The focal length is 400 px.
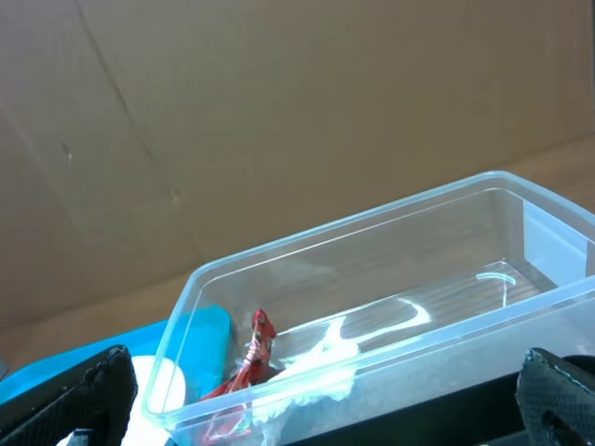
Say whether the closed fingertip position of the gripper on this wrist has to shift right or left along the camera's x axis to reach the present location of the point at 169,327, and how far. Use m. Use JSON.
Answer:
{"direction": "left", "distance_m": 0.104}

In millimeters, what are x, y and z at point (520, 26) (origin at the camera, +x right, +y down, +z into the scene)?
(321, -284, 553)

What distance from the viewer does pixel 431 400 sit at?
0.833 ft

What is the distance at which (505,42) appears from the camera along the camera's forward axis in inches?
22.05

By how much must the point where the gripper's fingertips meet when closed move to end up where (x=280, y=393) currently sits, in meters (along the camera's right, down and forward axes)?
(-0.016, 0.067, 0.146)

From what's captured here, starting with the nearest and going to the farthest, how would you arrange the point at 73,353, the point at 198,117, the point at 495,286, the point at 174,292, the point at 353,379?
the point at 353,379, the point at 495,286, the point at 73,353, the point at 198,117, the point at 174,292

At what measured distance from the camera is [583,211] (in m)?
0.269

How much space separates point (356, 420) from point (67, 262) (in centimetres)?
54.3

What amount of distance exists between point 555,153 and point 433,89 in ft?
0.731

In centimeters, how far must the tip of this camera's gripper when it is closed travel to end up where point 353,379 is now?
16.5

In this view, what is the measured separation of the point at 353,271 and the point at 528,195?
7.11 inches

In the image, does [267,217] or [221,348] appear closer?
[221,348]

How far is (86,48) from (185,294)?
1.210ft

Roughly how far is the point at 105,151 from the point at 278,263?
1.076 feet

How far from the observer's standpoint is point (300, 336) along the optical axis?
418 millimetres

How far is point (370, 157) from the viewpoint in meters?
0.610

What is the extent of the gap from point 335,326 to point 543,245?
0.687ft

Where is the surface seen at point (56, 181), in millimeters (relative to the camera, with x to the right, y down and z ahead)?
(-338, -59, 586)

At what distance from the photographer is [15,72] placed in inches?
20.80

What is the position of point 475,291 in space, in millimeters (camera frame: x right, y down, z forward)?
(174, 67, 381)

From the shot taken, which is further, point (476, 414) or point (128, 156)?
point (128, 156)

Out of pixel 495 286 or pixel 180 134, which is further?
pixel 180 134

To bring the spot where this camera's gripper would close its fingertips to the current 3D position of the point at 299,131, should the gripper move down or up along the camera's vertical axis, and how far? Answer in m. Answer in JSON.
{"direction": "up", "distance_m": 0.167}

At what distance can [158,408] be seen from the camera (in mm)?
257

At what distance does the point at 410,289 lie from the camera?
16.59 inches

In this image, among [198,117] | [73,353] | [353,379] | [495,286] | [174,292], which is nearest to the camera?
[353,379]

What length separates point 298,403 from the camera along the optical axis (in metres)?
0.252
